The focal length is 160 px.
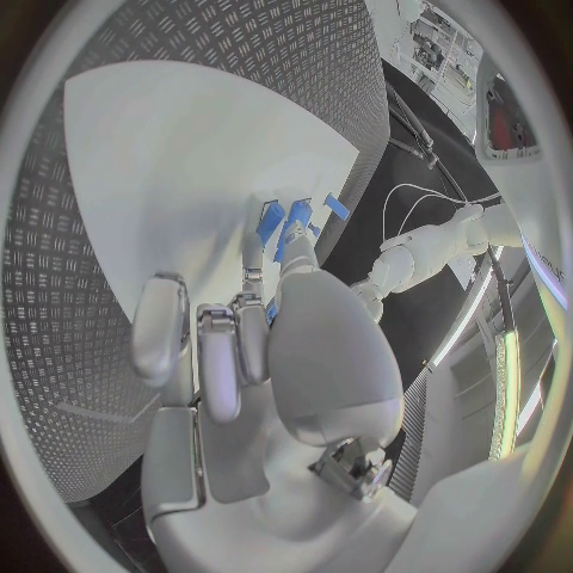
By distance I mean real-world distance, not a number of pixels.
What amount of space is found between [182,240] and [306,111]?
129mm

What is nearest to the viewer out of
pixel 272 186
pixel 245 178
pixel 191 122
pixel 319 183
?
pixel 191 122

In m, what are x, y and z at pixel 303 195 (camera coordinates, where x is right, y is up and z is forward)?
(0.029, 0.091, 0.190)

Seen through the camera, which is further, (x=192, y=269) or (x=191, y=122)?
(x=192, y=269)

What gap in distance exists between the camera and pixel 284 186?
0.488ft

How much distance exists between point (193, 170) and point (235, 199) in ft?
0.14

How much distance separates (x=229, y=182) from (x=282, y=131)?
5.3 cm

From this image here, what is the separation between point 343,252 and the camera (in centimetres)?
79.7

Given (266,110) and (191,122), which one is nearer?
(191,122)

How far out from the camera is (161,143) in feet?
0.16

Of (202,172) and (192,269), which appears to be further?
(192,269)

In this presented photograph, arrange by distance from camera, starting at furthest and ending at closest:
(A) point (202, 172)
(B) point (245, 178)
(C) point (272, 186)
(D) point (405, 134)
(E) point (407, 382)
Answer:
(E) point (407, 382)
(D) point (405, 134)
(C) point (272, 186)
(B) point (245, 178)
(A) point (202, 172)

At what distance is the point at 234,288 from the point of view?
186 mm

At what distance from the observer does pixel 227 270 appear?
0.504 feet

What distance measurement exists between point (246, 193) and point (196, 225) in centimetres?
4.4

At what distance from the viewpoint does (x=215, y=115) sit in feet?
0.20

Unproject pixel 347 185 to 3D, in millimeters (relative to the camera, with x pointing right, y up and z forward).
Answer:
(161, 193, 340)

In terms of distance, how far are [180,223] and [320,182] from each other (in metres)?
0.19

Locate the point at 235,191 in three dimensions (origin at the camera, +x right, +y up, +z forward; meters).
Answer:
(-0.033, 0.054, 0.106)

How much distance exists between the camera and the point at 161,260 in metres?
0.09

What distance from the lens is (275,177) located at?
130mm

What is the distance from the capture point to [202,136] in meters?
0.06

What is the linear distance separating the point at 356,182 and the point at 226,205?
0.42m
